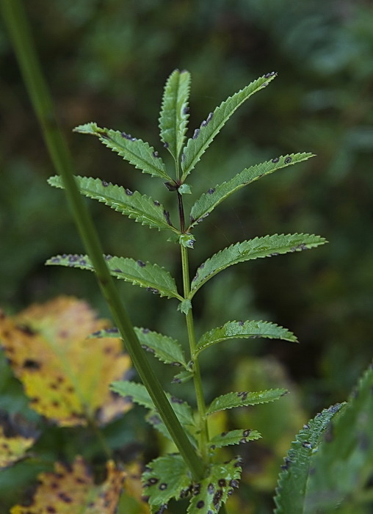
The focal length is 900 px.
Prompt: How much more remote from the camera is the yellow leaf at (75, 490) than the green leaflet at (128, 272)? [centimetres] Number only.
Response: 7.4

Prompt: How much more remote from the camera is pixel (36, 338) than the sanguisorba plant at (161, 283)? [centimetres] Number only.
Response: 15.3

Prompt: How much more remote from the camera is pixel (9, 330) than the plant stem at (193, 346)? [centimetres] Number only.
Response: 14.1

Prompt: How much more remote from the camera is pixel (70, 347) than pixel (160, 283)? [centimetres] Number only.
Response: 15.2

Prompt: Next, the distance between pixel (70, 347) and the green leaflet at (128, 272). [centimetres] Number only.
Response: 16.3

